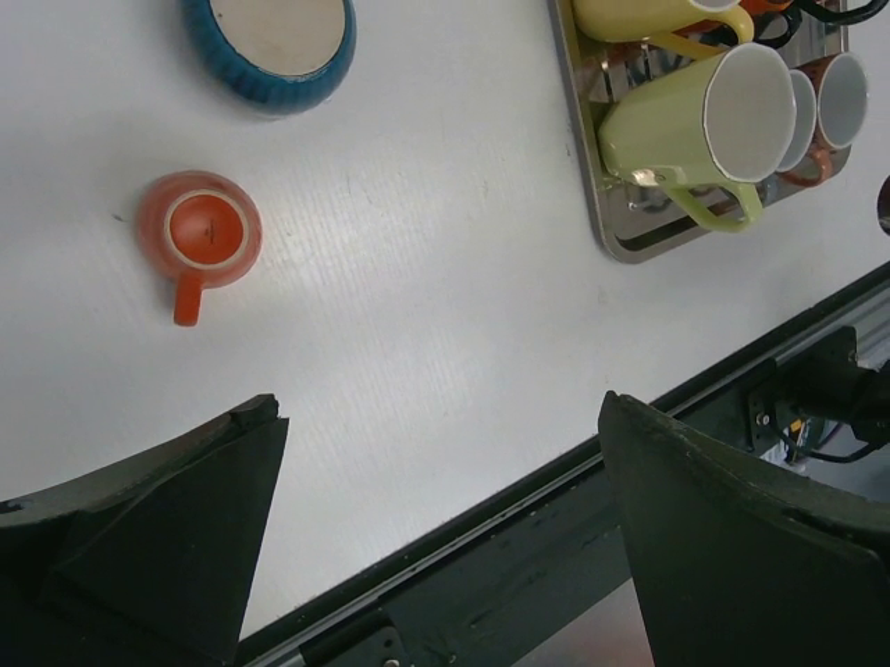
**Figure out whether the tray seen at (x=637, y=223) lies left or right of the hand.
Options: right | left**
right

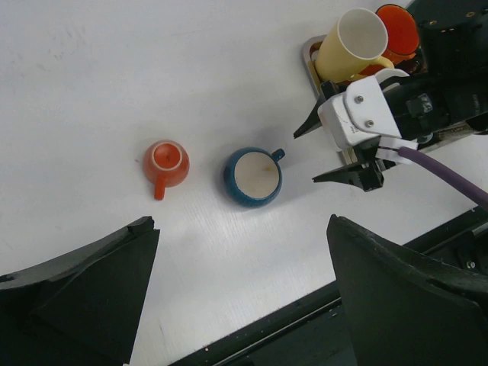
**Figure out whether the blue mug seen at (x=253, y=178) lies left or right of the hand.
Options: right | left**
right

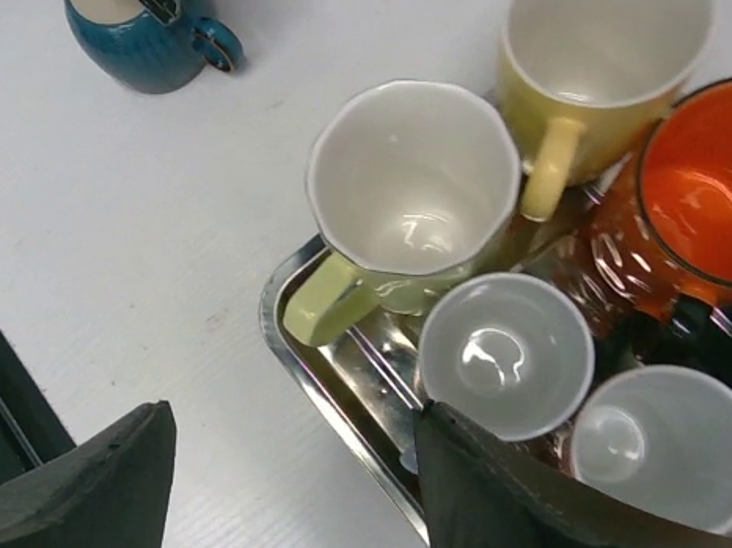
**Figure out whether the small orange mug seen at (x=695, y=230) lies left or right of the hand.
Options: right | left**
right

